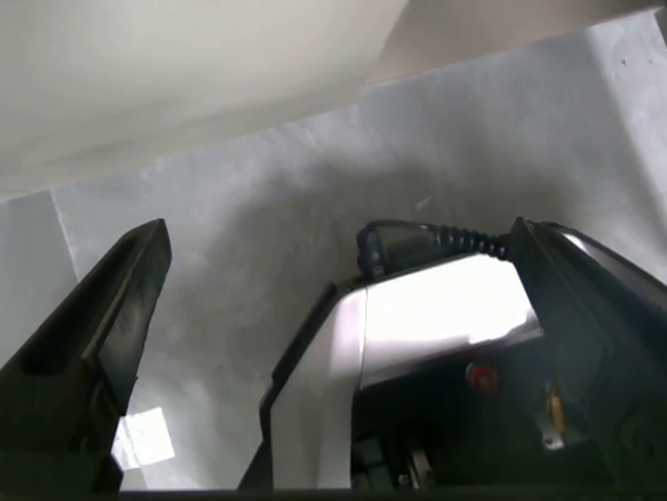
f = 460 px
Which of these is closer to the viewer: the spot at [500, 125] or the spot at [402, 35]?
spot at [402, 35]
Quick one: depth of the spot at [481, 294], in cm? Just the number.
44.1
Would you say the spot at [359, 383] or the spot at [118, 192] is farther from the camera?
spot at [118, 192]
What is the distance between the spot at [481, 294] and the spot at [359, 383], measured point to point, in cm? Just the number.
14.6
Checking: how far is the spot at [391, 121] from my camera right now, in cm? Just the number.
64.8
